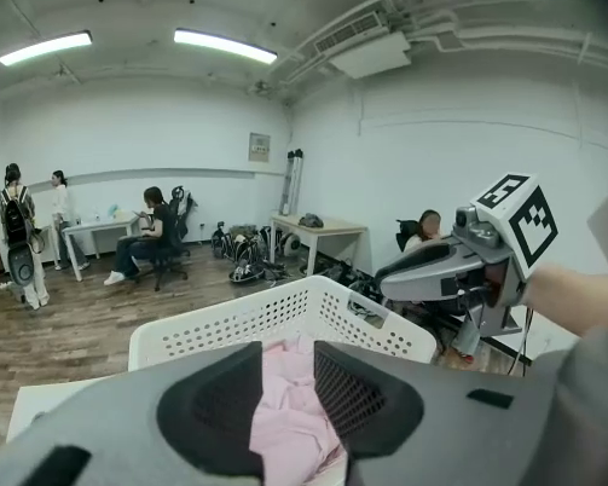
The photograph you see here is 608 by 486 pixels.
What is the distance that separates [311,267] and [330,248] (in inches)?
42.84

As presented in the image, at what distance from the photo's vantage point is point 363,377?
0.068 m

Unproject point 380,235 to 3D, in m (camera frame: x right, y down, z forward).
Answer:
(1.050, -0.115, 2.447)

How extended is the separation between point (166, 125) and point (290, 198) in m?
2.672

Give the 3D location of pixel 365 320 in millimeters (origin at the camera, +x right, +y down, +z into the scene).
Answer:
(117, 143, 315)

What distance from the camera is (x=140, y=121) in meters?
1.966

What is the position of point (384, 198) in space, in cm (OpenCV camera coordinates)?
(109.2, -59.8, 235.9)

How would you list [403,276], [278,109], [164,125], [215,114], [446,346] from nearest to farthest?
[403,276]
[446,346]
[164,125]
[215,114]
[278,109]

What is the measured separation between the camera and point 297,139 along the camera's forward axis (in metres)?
3.579

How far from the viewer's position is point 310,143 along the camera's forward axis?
333.8 cm

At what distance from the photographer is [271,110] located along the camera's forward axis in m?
3.349

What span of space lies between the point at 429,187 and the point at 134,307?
3484 millimetres

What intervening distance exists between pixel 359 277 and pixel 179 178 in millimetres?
3332

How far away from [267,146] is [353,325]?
12.945ft

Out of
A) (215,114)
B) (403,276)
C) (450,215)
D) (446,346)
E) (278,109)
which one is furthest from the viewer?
(278,109)

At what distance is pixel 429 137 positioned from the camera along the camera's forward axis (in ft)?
5.959

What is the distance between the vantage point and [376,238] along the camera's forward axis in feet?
8.151

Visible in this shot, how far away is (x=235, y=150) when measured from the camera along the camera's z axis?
10.276 ft

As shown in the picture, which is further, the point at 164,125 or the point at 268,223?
the point at 268,223

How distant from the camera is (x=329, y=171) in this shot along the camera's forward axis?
119.97 inches

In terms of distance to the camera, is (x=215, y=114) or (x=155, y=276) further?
(x=215, y=114)

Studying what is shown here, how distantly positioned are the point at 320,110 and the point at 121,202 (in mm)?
3869

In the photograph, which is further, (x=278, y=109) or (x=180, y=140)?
(x=278, y=109)
